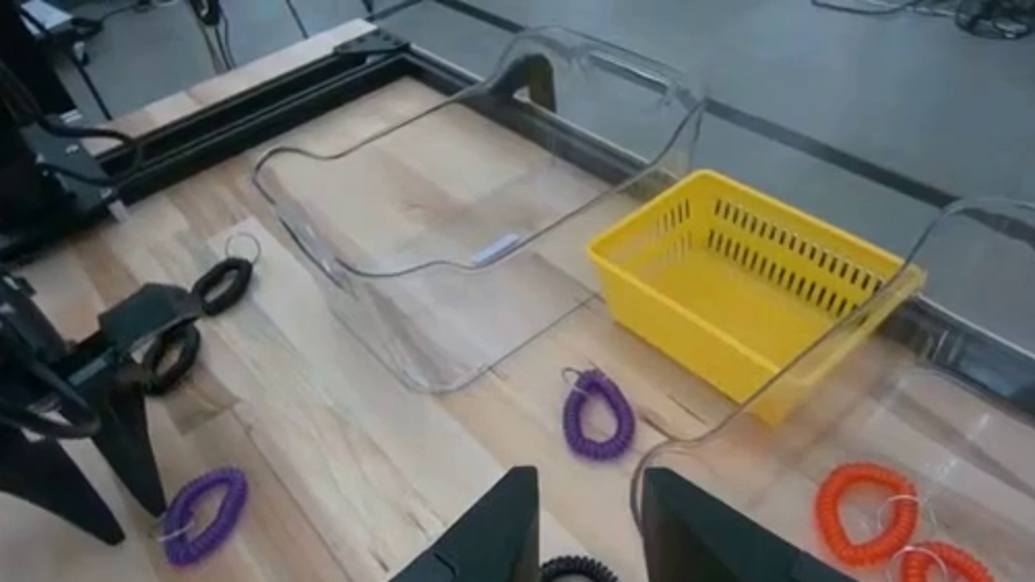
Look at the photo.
Please work out how wide the purple spring keychain at (591,384) is. A rough figure will do. Don't use digits.
four centimetres
If I drew a straight line from the purple spring keychain at (591,384) to the orange-red spring keychain at (876,550), how long would it be? A rough figure will do. Don't use digits.
seventeen centimetres
Which one is closer to the lens, the purple spring keychain at (591,384) or the orange-red spring keychain at (876,550), in this image?
the orange-red spring keychain
Would the orange-red spring keychain at (876,550) make it through a 3 centimetres-wide passage? (yes/no)
no
